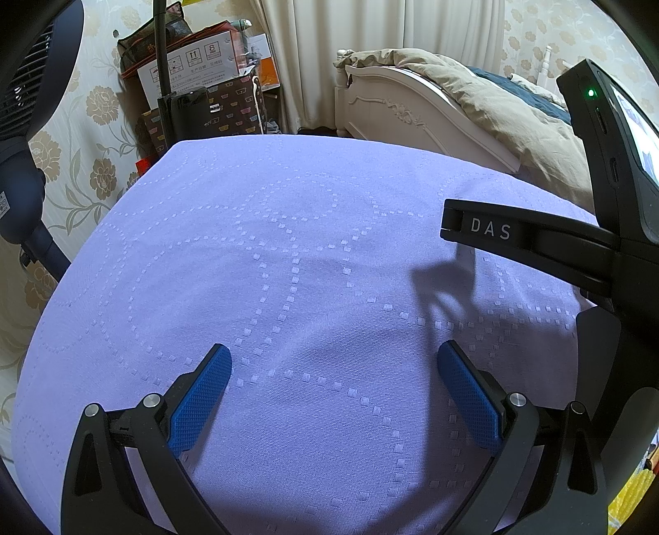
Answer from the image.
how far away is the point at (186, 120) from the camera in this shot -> From the viewpoint of this photo, the point at (186, 120) is 42.1 cm away.
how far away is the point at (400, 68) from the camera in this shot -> From the viewpoint of this photo, the point at (400, 68) is 64.6 cm away.
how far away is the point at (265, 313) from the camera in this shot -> From the viewpoint of this photo, the point at (265, 313) is 12.4 cm away.
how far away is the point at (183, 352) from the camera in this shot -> From the viewpoint of this photo, the point at (183, 352) is 11.1 cm away.
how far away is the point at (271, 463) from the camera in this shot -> From the viewpoint of this photo, the point at (271, 463) is 8.2 cm away.
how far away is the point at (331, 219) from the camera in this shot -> From the viewpoint of this photo, the point at (331, 219) is 16.5 cm away.
